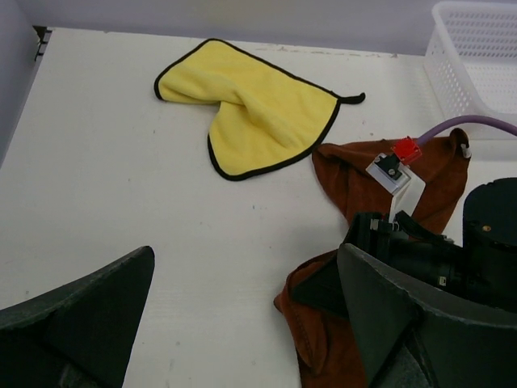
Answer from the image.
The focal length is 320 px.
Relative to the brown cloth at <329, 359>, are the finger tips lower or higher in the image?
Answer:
Higher
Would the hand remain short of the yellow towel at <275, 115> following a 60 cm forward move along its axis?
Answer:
No
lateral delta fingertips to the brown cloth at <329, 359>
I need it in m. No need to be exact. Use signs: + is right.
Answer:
0.09
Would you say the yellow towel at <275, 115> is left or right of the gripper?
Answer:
right
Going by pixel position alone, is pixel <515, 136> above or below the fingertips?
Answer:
Above
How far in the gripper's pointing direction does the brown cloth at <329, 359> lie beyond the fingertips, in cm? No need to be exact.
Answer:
2
